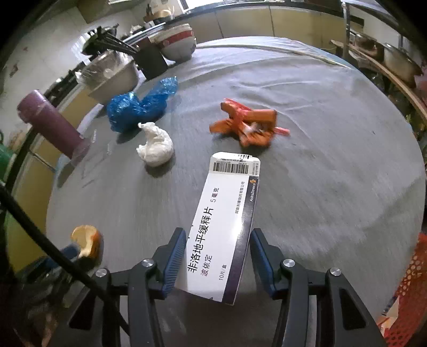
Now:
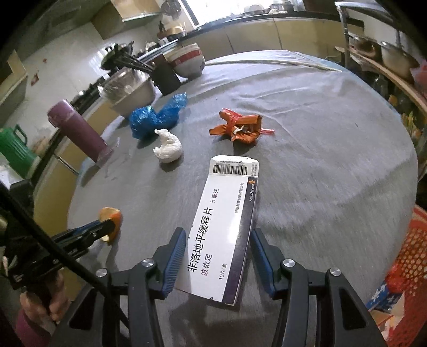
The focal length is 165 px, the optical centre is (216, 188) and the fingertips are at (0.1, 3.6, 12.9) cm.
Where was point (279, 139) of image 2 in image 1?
[296, 142]
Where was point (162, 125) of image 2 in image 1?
[147, 116]
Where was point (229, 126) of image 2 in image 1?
[235, 122]
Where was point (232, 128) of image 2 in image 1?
[239, 124]
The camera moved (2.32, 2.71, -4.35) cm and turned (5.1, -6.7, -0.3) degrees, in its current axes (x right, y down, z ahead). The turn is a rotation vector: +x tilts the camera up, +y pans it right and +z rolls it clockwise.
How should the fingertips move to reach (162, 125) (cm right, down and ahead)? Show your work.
Match in image 1: (147, 116)
Lens distortion: too large to triangulate
Depth by eye ~ 29.4 cm
Right of the camera ~ -10.6 cm
Down from the camera ~ -12.3 cm
From the fingertips = (right, down, depth) - fingertips = (-10.6, -12.3, 29.4) - (0.1, 3.6, 12.9) = (-10.7, -15.9, 16.5) cm
Between the fingers? no
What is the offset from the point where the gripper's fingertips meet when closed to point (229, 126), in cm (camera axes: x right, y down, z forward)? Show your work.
Match in image 1: (235, 122)
Lens distortion: small
Without the rotation = (235, 122) rotated by (-5.1, 6.7, 0.3) degrees = (254, 138)
Shift in x = 254 - 229 = 25 px
Pixels from centre = 254 - 216 = 38 px
Depth = (focal length * move right - pixels from centre * move ahead) / shift = (165 * 2.32 - 38 * (-4.35)) / 25 = (382.8 - (-165.3)) / 25 = 548.1 / 25 = 21.9 cm
Right of the camera ~ 1.8 cm
Down from the camera ~ -8.6 cm
From the fingertips = (right, down, depth) - fingertips = (1.8, -8.6, 21.9) - (0.1, 3.6, 12.9) = (1.7, -12.2, 9.0) cm
Between the fingers? no
